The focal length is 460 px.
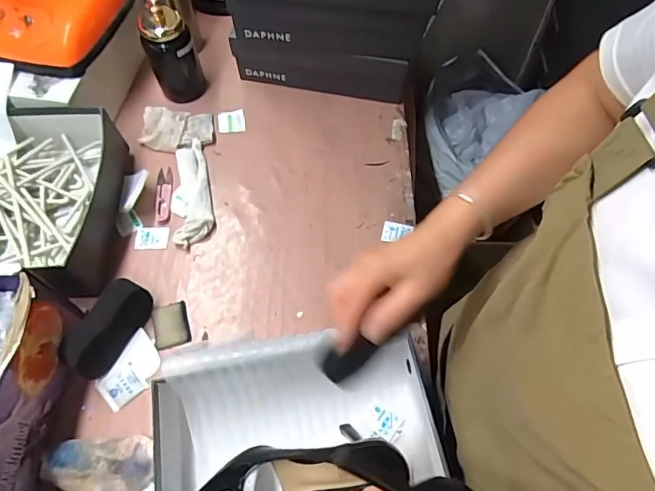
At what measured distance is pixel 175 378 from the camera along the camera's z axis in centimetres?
51.8

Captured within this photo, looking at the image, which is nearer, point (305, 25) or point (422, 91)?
point (305, 25)

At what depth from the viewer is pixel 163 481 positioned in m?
0.507

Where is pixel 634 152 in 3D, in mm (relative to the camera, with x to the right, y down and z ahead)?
(170, -51, 249)

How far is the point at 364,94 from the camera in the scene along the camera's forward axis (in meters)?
0.817

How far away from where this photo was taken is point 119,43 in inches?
29.52

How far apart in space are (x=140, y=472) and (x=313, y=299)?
0.295 m

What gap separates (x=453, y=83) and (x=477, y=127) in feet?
0.723

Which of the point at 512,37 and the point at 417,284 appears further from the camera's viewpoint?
the point at 512,37

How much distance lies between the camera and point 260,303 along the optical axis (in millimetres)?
660

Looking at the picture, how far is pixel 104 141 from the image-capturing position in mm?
691

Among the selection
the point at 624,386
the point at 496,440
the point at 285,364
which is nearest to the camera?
the point at 624,386

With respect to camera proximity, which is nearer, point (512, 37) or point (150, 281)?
point (150, 281)

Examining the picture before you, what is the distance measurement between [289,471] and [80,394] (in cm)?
28.6

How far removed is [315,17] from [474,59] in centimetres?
49.7

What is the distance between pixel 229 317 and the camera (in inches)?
25.51

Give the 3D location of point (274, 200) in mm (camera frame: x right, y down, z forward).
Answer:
(-83, -71, 732)

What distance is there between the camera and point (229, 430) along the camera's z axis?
1.821ft

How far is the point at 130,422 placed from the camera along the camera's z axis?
582 millimetres

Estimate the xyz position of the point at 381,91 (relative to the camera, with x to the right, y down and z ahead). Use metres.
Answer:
(0.095, -0.268, 0.804)

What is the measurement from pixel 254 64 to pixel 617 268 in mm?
701

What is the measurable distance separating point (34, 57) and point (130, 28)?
0.497 ft

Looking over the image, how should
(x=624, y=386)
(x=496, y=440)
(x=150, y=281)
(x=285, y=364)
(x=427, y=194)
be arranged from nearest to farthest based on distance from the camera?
1. (x=624, y=386)
2. (x=496, y=440)
3. (x=285, y=364)
4. (x=150, y=281)
5. (x=427, y=194)
